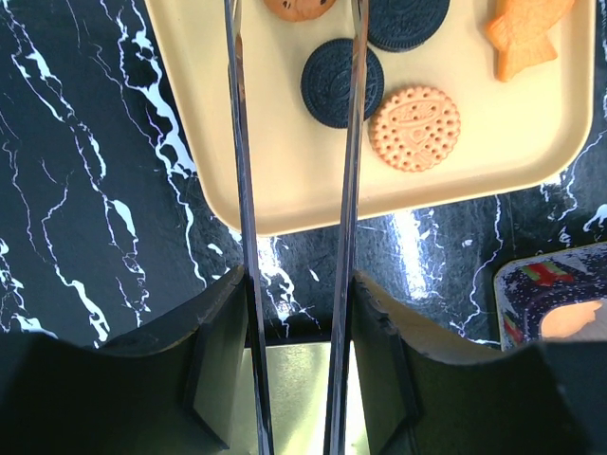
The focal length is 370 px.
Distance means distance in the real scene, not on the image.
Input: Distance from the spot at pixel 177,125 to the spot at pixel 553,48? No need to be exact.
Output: 8 inches
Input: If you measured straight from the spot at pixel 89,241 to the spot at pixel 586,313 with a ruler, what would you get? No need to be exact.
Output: 13 inches
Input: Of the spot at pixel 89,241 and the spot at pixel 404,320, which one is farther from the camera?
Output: the spot at pixel 89,241
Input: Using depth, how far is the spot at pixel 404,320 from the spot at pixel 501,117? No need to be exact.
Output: 7 inches
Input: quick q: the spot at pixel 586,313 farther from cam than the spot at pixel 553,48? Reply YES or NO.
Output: YES
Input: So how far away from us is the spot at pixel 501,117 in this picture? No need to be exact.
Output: 8 inches
